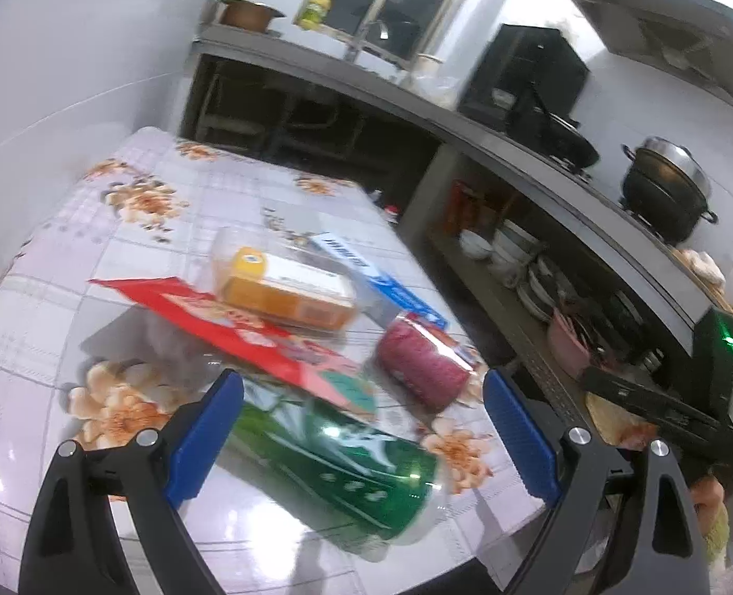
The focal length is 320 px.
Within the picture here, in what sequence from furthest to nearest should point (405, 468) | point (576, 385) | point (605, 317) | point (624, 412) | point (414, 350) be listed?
point (605, 317), point (576, 385), point (624, 412), point (414, 350), point (405, 468)

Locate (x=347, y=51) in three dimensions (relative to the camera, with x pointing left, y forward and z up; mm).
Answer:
(90, 1227, 1201)

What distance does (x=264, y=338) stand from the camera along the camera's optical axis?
0.646 ft

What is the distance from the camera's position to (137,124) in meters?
0.53

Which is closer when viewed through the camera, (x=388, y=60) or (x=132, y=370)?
(x=132, y=370)

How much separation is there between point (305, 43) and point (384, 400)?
1.65 metres

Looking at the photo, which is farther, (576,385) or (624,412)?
(576,385)

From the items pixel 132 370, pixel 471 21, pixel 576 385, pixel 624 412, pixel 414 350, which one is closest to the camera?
pixel 132 370

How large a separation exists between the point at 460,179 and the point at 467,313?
2.007ft

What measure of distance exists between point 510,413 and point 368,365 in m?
0.23

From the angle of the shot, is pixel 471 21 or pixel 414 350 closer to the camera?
pixel 414 350

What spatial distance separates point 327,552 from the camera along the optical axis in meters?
0.16

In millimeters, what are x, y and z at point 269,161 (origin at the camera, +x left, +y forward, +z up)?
(460, 1370, 643)

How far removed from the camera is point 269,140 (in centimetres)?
131.3

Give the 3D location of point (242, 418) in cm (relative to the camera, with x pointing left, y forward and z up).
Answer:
(7.0, 16.3, -6.9)

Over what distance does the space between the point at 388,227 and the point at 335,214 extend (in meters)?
0.12

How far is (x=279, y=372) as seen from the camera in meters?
0.17

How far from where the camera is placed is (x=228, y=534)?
0.14m

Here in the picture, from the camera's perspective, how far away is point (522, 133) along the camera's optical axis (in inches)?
38.76

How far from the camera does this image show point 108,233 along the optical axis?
0.27 metres

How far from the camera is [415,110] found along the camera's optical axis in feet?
3.63

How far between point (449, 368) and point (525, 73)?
4.481 ft

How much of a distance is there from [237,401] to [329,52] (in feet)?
5.60
